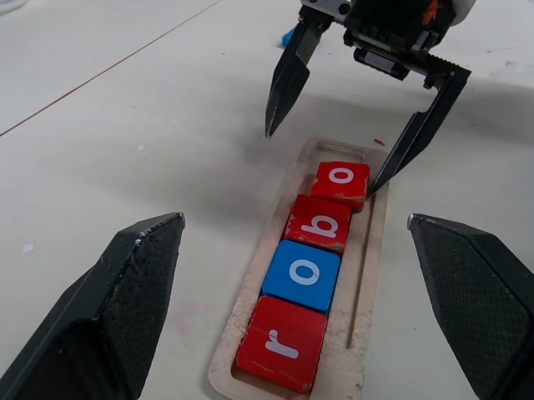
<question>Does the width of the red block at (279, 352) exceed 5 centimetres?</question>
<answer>no</answer>
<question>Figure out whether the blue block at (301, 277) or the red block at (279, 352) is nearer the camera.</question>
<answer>red block</answer>
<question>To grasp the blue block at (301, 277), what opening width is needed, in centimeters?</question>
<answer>3</answer>
